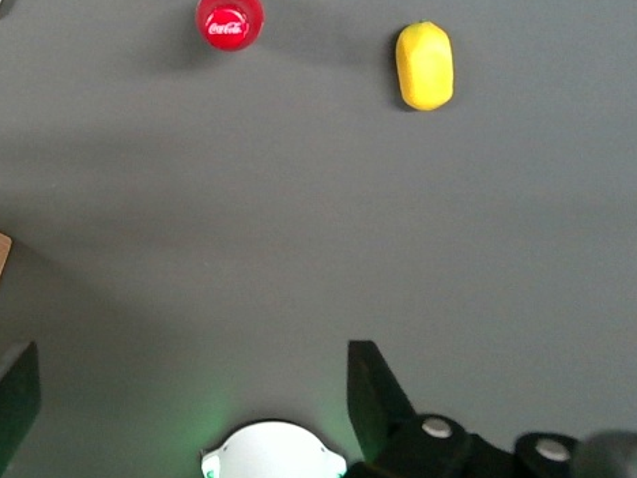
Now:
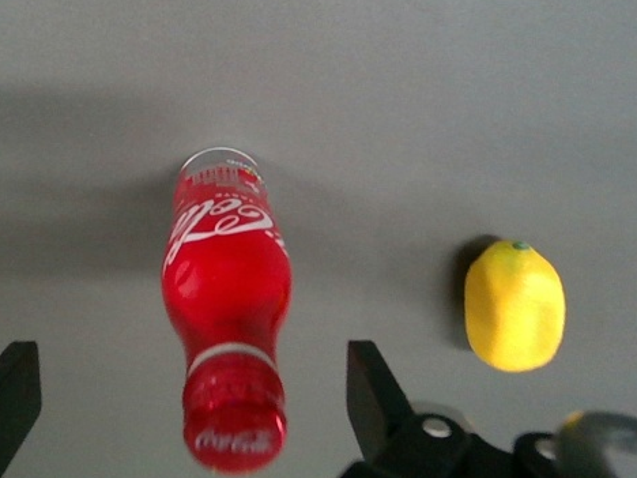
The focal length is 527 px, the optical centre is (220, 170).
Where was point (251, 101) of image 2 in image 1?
out of view
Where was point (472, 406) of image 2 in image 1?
[419, 154]
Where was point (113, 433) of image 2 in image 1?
[182, 189]
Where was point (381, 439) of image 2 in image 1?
on the gripper
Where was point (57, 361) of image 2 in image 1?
[144, 138]
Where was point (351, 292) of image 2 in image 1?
[324, 73]
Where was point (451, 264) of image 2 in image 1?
[387, 48]
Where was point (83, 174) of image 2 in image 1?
[150, 8]
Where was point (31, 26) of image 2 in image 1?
out of view
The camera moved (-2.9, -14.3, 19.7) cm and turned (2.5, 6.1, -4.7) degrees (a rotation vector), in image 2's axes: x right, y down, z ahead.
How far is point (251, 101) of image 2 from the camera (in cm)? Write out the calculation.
In image 1: out of view, so can't triangulate
Depth ≈ 29.0 cm
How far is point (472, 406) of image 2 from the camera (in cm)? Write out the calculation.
In image 1: (419, 154)
Lens distortion: small
Without the rotation = (419, 154) rotated by (-2.5, -6.1, 4.7) degrees = (357, 191)
Shift in y = 191 - 406 = -215 px
Pixels from centre = 191 - 170 = 21 px
Depth = (focal length · move down - pixels from centre · move ahead) / shift = (527 · (-14.3) - 21 · 19.7) / (-215) = (-7536.1 - 413.7) / (-215) = -7949.8 / (-215) = 37.0 cm
